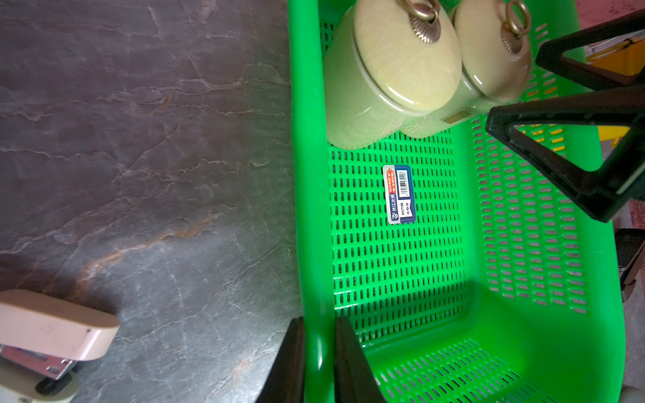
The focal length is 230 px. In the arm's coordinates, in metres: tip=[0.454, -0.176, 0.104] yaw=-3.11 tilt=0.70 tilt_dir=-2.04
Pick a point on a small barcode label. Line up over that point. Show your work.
Small barcode label: pixel (402, 193)
Where the gripper would land: (320, 328)
Gap right in the image: about 0.123 m
Gap up in the image: about 0.074 m
Image right, in the arm's axes = (cos(yaw), sin(yaw)) = (cos(-3.11), sin(-3.11)) = (-1.000, -0.032)
Image up, in the arm's axes = (-sin(yaw), cos(yaw)) = (0.032, -1.000)
Move = gap right * image right + gap up * image up = 0.123 * (-1.000, -0.032) + 0.074 * (0.032, -1.000) = (-0.121, -0.078) m
Goal = tip + move = (0.454, -0.176) + (-0.121, -0.078) = (0.333, -0.254) m
Distance to move = sqrt((-0.121)^2 + (-0.078)^2) = 0.144 m
Lined up before moving (within 0.02 m)? 0.144 >= 0.02, so no
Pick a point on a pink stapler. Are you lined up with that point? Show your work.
Pink stapler: pixel (52, 327)
Where the gripper would land: (320, 328)
Gap right in the image: about -0.118 m
Gap up in the image: about -0.007 m
Image right, in the arm's axes = (cos(yaw), sin(yaw)) = (cos(-3.11), sin(-3.11)) = (-1.000, -0.032)
Image up, in the arm's axes = (-sin(yaw), cos(yaw)) = (0.032, -1.000)
Move = gap right * image right + gap up * image up = -0.118 * (-1.000, -0.032) + (-0.007) * (0.032, -1.000) = (0.118, 0.011) m
Goal = tip + move = (0.454, -0.176) + (0.118, 0.011) = (0.572, -0.165) m
Distance to move = sqrt(0.118^2 + 0.011^2) = 0.119 m
Lined up (within 0.02 m)? 0.119 >= 0.02, so no
